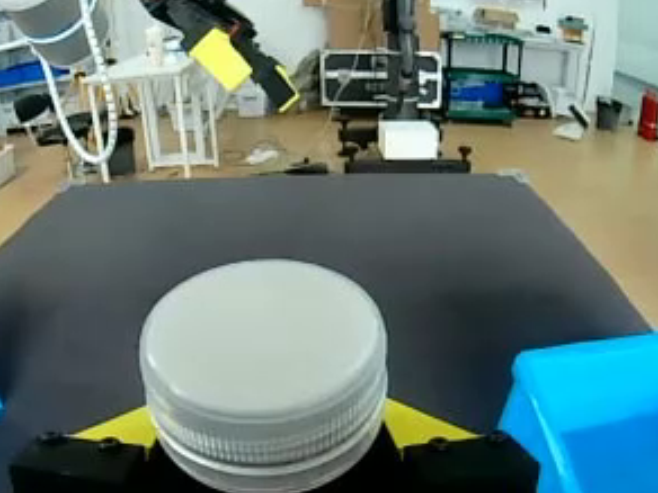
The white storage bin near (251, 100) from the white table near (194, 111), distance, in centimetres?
118.2

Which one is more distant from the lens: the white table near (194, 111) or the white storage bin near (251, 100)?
white storage bin

